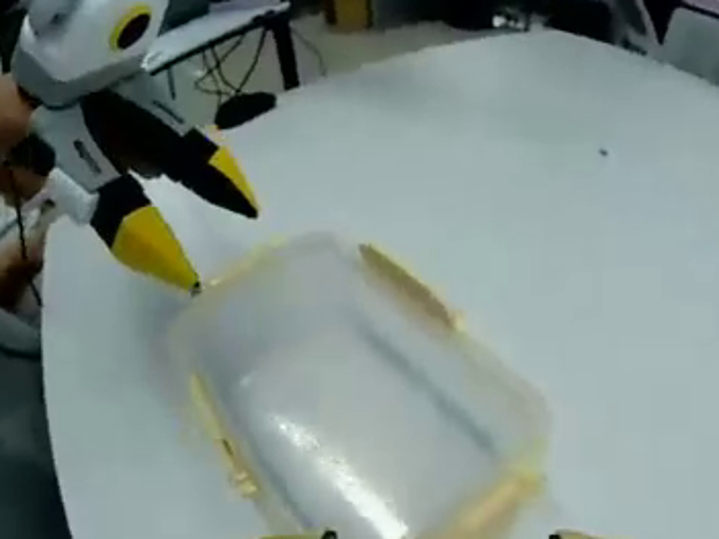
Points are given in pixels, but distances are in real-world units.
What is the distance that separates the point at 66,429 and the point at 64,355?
0.278 ft

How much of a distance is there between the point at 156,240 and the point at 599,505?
25.1 centimetres

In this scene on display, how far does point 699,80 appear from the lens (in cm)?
65.3

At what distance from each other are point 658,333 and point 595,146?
0.27 metres

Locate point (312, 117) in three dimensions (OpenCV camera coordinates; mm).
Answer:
(-70, -209, 571)

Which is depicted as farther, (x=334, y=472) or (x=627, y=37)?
(x=627, y=37)

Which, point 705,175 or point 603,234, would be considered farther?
point 705,175

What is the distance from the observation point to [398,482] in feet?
0.65

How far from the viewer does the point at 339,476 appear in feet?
0.68

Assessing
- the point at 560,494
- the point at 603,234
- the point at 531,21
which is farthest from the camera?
the point at 531,21

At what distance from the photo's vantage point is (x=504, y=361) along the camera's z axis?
0.24 meters

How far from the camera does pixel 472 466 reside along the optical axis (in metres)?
0.20

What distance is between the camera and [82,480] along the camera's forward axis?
228 millimetres

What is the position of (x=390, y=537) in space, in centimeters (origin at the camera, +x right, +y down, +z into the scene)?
(1.1, 12.6, 17.7)

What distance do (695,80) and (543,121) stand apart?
1.763 ft

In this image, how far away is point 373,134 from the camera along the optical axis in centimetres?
49.6

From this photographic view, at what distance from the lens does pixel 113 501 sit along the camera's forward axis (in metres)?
0.21

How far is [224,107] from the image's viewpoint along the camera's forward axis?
24.34 inches

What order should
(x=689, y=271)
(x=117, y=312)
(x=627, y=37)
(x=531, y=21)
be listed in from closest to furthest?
(x=689, y=271) → (x=117, y=312) → (x=627, y=37) → (x=531, y=21)

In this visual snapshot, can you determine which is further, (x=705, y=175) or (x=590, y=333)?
(x=705, y=175)

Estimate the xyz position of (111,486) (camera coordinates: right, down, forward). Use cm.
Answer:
(-16.8, 12.8, 22.2)

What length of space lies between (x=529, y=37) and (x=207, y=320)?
0.94 meters

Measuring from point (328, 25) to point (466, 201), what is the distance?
5234 mm
